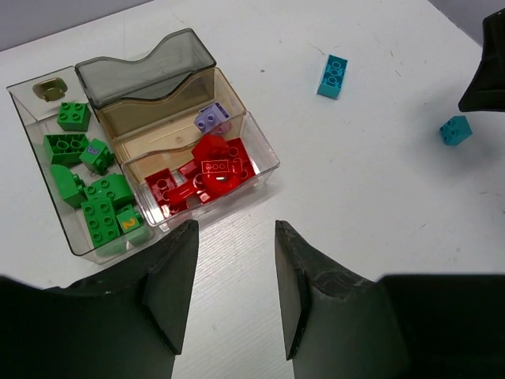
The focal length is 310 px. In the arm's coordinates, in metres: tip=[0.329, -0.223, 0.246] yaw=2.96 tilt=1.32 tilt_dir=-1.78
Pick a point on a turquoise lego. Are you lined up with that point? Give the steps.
Turquoise lego: pixel (332, 79)
Spot straight below the gripper: (219, 291)
Error right in the image ≈ 0.157 m
Error up in the image ≈ 0.308 m
Image right, in the arm's axes = (cos(yaw), sin(yaw)) = (cos(2.96), sin(2.96)) = (-0.984, 0.181)
Image up, in the arm's axes = (-sin(yaw), cos(yaw)) = (-0.181, -0.984)
Move = error right * image right + error up * image up = 0.157 * (-0.984, 0.181) + 0.308 * (-0.181, -0.984) = (-0.210, -0.275) m
Goal = tip + move = (0.329, -0.223) + (-0.210, -0.275) = (0.119, -0.498) m
Distance to move = sqrt((-0.210)^2 + (-0.275)^2) = 0.346 m
Lined up (within 0.02 m)? 0.346 >= 0.02, so no
